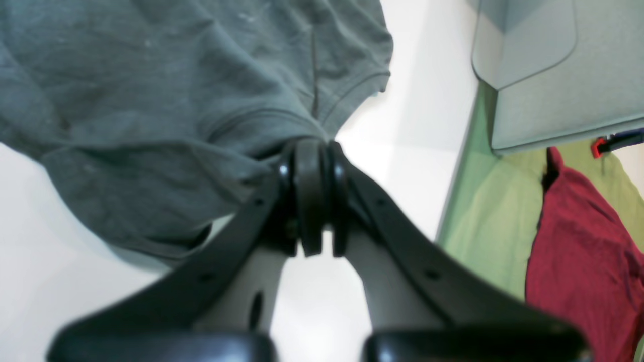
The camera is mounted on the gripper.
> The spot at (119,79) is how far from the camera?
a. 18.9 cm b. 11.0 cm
a.
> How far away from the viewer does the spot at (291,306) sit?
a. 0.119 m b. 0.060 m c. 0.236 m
c.
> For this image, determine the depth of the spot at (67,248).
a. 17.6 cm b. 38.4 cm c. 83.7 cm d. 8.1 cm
a.
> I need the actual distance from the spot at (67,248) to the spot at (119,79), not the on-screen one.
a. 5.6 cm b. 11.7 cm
b.
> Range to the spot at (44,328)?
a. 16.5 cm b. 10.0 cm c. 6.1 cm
a.
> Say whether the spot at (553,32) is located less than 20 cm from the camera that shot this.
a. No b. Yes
a.
